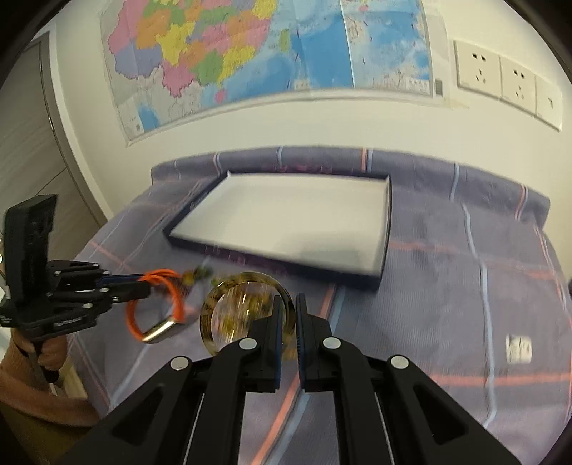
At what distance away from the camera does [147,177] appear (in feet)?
2.239

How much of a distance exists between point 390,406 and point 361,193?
0.300 metres

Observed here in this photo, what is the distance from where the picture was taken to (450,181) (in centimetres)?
28.6

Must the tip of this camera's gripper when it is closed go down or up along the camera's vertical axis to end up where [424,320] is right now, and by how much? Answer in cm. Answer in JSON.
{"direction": "down", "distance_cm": 2.9}

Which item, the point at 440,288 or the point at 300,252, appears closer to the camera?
the point at 440,288

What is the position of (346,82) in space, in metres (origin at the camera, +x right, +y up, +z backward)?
(0.099, 0.271, -0.277)

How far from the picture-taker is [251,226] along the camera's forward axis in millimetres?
300

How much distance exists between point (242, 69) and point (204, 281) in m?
0.392

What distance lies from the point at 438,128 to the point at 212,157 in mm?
481

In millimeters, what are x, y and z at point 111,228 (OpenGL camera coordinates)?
(-425, 45, -406)

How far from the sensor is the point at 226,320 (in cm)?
13.2

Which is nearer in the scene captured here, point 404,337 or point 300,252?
point 404,337

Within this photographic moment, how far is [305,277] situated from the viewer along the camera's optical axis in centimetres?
21.7

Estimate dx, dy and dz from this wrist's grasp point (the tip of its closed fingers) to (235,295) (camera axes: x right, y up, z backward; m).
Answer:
(-0.035, 0.005, -0.011)

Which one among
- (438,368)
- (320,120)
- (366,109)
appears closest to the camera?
(438,368)

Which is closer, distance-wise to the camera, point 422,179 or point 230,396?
point 230,396

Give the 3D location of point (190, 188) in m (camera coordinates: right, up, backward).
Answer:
(-0.213, 0.130, -0.440)

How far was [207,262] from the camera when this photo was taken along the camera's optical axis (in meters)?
0.267

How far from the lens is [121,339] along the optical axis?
195 mm

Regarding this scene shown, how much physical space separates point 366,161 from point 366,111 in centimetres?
9.0

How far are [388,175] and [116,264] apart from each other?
473 mm

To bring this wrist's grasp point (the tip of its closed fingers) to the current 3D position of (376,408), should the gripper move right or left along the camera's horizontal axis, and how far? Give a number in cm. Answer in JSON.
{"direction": "right", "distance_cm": 2.2}

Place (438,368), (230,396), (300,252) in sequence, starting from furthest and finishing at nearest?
(300,252)
(438,368)
(230,396)

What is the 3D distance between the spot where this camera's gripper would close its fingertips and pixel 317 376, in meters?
0.068

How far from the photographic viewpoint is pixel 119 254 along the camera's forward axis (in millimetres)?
325

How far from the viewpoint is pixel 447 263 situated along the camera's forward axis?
193 millimetres

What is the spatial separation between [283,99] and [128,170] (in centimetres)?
76.8
